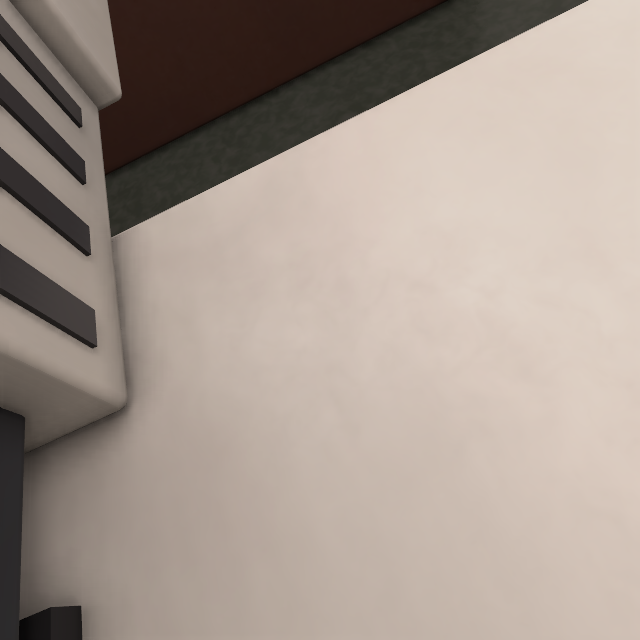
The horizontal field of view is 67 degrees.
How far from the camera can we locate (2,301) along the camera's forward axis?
331 mm

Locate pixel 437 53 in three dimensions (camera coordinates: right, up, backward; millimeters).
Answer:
(411, 933, -1678)

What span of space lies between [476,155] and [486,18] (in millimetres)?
1599

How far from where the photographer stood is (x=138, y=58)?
1.616 meters

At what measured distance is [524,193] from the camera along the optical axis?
41.1cm

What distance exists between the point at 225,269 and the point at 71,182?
0.644ft

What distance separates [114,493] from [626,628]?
363mm

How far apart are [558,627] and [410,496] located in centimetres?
10.6

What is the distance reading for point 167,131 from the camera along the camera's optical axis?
1852 mm

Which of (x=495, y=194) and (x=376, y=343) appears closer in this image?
(x=376, y=343)

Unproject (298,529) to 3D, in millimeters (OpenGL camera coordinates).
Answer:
(-15, -148, -338)

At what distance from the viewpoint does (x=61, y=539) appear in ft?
1.277

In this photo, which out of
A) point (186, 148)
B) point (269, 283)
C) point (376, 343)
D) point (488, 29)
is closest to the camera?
point (376, 343)

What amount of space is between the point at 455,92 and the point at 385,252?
20.3 centimetres

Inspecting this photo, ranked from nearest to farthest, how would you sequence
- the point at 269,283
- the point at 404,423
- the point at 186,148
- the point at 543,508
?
1. the point at 543,508
2. the point at 404,423
3. the point at 269,283
4. the point at 186,148

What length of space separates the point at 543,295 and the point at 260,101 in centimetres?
175.3

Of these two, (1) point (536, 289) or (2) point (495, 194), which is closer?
(1) point (536, 289)

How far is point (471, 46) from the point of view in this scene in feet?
5.389

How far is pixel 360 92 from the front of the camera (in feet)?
5.590

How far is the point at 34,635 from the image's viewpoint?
1.075 feet

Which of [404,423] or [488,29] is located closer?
[404,423]

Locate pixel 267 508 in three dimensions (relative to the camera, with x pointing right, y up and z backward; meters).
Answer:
(-0.038, -0.138, -0.351)

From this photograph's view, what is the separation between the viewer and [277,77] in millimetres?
1817
